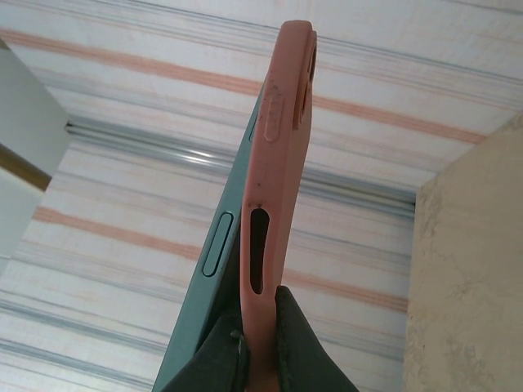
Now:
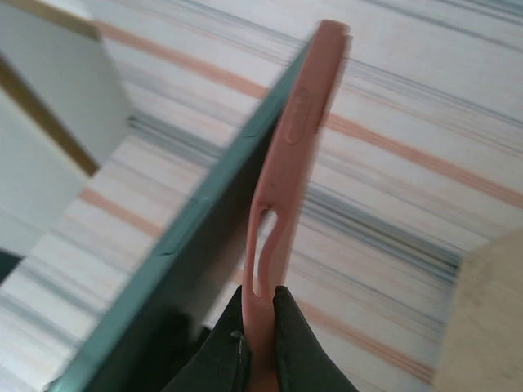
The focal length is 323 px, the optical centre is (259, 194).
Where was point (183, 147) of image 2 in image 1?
[130, 144]
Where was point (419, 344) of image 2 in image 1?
[392, 280]
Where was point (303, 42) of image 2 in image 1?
[221, 19]
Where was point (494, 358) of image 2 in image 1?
[451, 277]
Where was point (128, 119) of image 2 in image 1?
[66, 126]
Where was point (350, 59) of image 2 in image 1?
[271, 27]
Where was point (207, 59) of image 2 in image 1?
[129, 51]
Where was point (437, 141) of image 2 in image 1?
[370, 92]
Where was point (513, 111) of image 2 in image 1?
[429, 53]
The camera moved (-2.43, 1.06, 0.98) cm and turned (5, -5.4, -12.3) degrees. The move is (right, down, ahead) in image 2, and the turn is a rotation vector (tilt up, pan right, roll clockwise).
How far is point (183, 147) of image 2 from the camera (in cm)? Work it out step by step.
In image 1: (130, 144)
Lens distortion: small
With the camera's turn undone = (130, 144) rotated by (-5, 5.4, 12.3) degrees = (175, 151)
Disparity in x = 175 - 183 = -8 px, too small to triangulate
Depth by eye ~ 90.6 cm
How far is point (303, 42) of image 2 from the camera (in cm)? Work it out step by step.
In image 1: (221, 19)
Lens distortion: small
With the camera's turn undone = (221, 19) rotated by (-5, 5.4, 12.3) degrees = (286, 53)
Disparity in x = 286 - 303 = -17 px
Pixels from centre = 286 - 259 = 27 px
Depth = (focal length * move right - pixels from centre * move ahead) / disparity = (323 * (-2.43) - 27 * 0.98) / (-17) = (-784.89 - 26.46) / (-17) = -811.35 / (-17) = 47.7 cm
